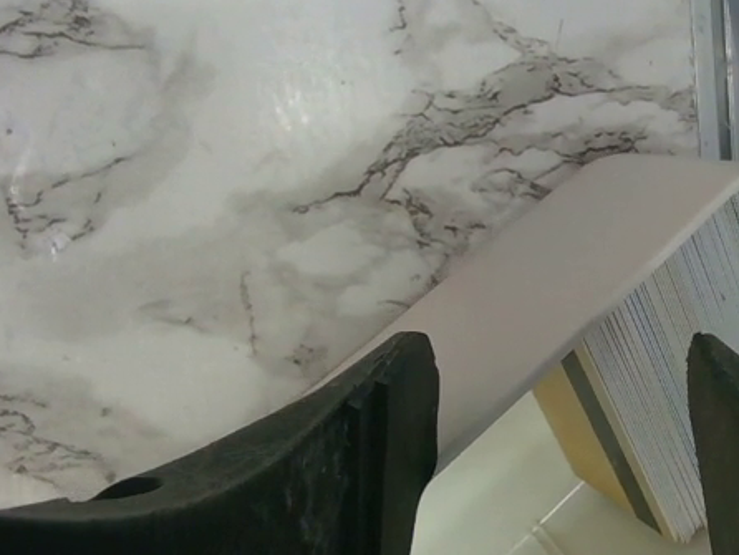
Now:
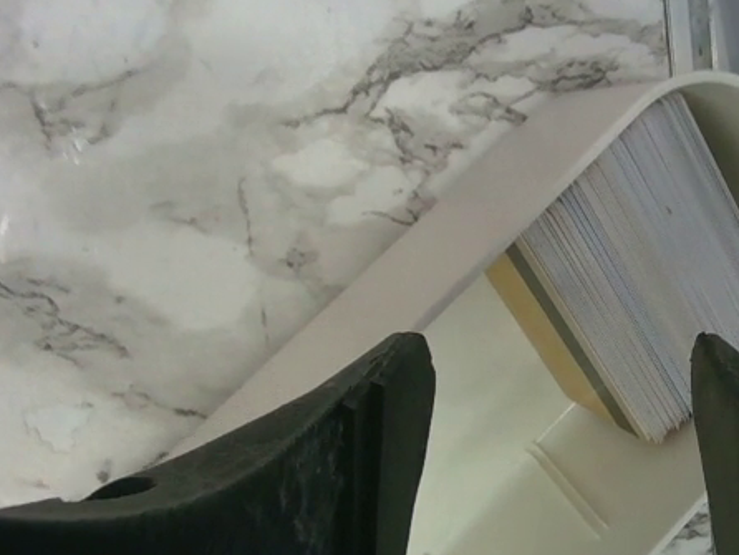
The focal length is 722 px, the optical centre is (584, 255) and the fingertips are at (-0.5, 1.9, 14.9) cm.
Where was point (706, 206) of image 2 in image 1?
out of view
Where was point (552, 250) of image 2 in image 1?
[598, 327]
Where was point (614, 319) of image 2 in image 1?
[652, 404]
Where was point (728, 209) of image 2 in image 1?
out of view
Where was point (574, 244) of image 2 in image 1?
[622, 324]
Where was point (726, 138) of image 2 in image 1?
out of view
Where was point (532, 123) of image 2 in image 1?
[558, 197]
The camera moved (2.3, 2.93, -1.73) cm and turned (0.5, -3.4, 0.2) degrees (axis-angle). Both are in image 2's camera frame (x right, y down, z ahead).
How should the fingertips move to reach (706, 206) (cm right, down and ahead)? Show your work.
In image 1: out of view, so can't triangulate
Depth: about 21.4 cm
Right of the camera = (x - centre x) * depth / focal length = (706 - 584) * 21.4 / 722 = 3.6 cm
Down from the camera = (y - centre y) * depth / focal length = (206 - 255) * 21.4 / 722 = -1.5 cm
From the fingertips = (right, down, depth) - fingertips = (3.6, -1.5, 21.4) - (-0.5, 1.9, 14.9) = (4.1, -3.4, 6.5) cm
Would closing now pinch that exact spot? no
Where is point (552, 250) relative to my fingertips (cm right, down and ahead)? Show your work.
In image 1: (598, 327)
Lens distortion: small
With the camera's turn undone = (598, 327) rotated by (-0.5, 3.4, -0.2) degrees = (641, 333)
Disparity in x = 641 - 552 = 89 px
Pixels from centre = 641 - 584 = 57 px
Depth = (focal length * move right - pixels from centre * move ahead) / disparity = (722 * 2.3 - 57 * (-1.73)) / 89 = (1660.6 - (-98.61)) / 89 = 1759.21 / 89 = 19.8 cm
Right of the camera = (x - centre x) * depth / focal length = (552 - 584) * 19.8 / 722 = -0.9 cm
Down from the camera = (y - centre y) * depth / focal length = (250 - 255) * 19.8 / 722 = -0.1 cm
From the fingertips = (right, down, depth) - fingertips = (-0.9, -0.1, 19.8) - (-0.5, 1.9, 14.9) = (-0.4, -2.0, 4.9) cm
Would closing now pinch that exact spot? no
